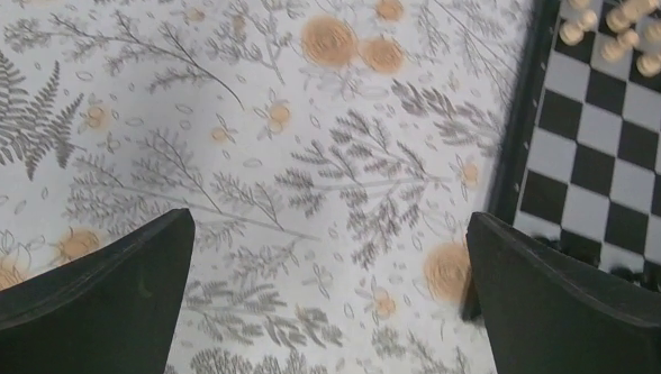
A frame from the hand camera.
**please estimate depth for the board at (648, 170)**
13.4 inches

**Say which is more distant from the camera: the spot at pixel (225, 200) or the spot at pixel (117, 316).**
the spot at pixel (225, 200)

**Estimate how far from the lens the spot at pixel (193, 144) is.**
12.3 inches

